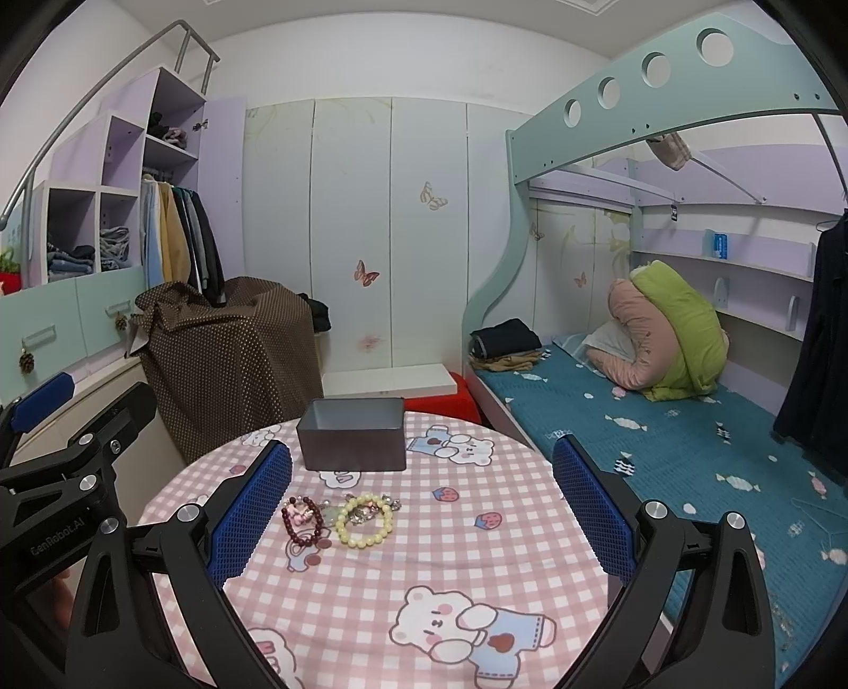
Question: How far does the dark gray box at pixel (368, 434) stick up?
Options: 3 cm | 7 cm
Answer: 7 cm

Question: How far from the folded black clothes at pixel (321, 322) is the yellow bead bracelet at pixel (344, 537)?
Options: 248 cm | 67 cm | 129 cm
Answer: 129 cm

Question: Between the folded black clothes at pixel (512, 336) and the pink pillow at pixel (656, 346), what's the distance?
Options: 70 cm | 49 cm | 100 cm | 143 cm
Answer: 70 cm

